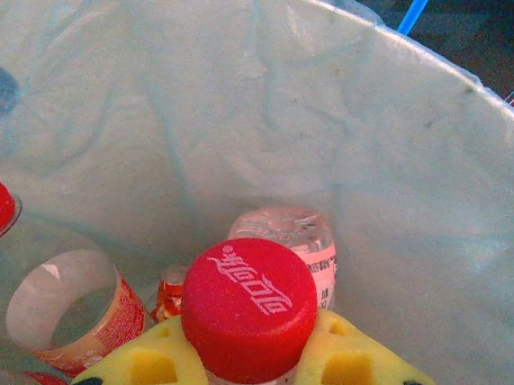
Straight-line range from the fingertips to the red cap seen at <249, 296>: 3 centimeters.
